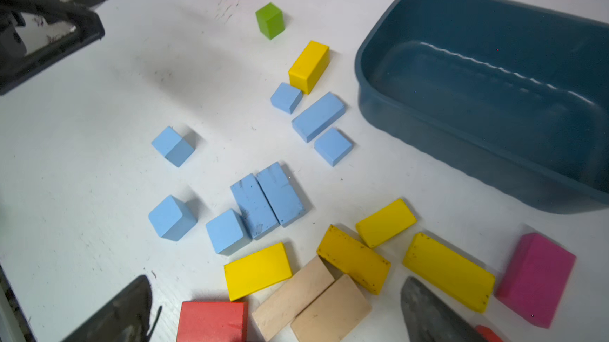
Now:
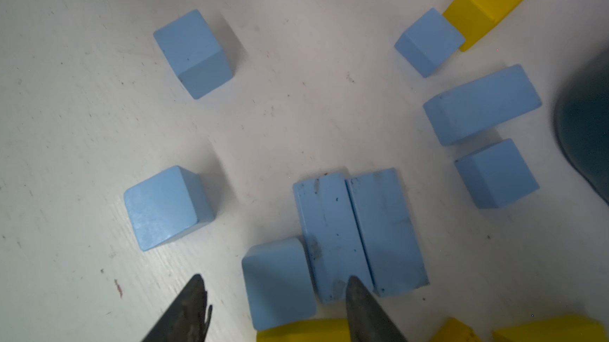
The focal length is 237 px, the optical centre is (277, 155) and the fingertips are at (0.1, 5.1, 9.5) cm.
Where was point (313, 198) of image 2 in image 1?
[240, 190]
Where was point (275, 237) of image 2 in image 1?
[221, 213]
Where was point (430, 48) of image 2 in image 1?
[284, 99]
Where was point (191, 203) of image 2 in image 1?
[179, 209]
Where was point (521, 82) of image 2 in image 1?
[332, 99]
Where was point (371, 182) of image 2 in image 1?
[266, 171]
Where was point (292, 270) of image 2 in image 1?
[229, 223]
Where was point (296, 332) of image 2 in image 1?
[242, 259]
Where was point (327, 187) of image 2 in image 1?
[245, 182]
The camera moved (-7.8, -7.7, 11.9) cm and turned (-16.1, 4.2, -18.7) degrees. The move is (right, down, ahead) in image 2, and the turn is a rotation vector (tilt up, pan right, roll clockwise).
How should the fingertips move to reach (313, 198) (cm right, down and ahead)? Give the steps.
Same point in image 1: (240, 190)
Lens distortion: small
With the camera's turn undone = (240, 190) rotated by (16.1, -4.2, 18.7) degrees = (223, 107)
Parallax in y = 107 − 198 = -91 px
Pixels from centre = 107 − 155 = -48 px
Depth = (focal length × move down − pixels from centre × move ahead) / parallax = (237 × (-7.7) − (-48) × 11.9) / (-91) = (-1824.9 − (-571.2)) / (-91) = -1253.7 / (-91) = 13.8 cm
Right of the camera ≈ 2.1 cm
Down from the camera ≈ 2.3 cm
Offset = (right, down, depth) − fingertips = (2.1, 2.3, 13.8) − (0.1, 5.1, 9.5) = (2.0, -2.8, 4.3) cm
Between the fingers? no
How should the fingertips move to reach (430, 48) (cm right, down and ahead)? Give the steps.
Same point in image 1: (284, 99)
Lens distortion: small
With the camera's turn undone = (284, 99) rotated by (16.1, -4.2, 18.7) degrees = (298, 26)
Parallax in x = 298 − 430 = -132 px
Pixels from centre = 298 − 277 = 21 px
Depth = (focal length × move right − pixels from centre × move ahead) / parallax = (237 × (-7.8) − 21 × 11.9) / (-132) = (-1848.6 − 249.9) / (-132) = -2098.5 / (-132) = 15.9 cm
Right of the camera ≈ 10.3 cm
Down from the camera ≈ -6.8 cm
Offset = (right, down, depth) − fingertips = (10.3, -6.8, 15.9) − (0.1, 5.1, 9.5) = (10.2, -11.9, 6.4) cm
Between the fingers? no
